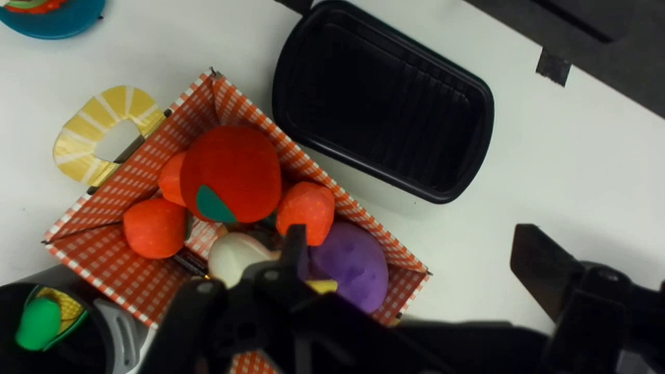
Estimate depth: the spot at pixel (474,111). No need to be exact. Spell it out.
Forty-six centimetres
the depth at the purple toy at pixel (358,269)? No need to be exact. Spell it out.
Thirty-two centimetres
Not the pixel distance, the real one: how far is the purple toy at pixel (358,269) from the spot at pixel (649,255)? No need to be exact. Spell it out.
Forty-nine centimetres
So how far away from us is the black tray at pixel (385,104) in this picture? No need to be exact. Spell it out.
Forty-three centimetres
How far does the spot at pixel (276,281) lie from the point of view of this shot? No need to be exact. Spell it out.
Eleven centimetres
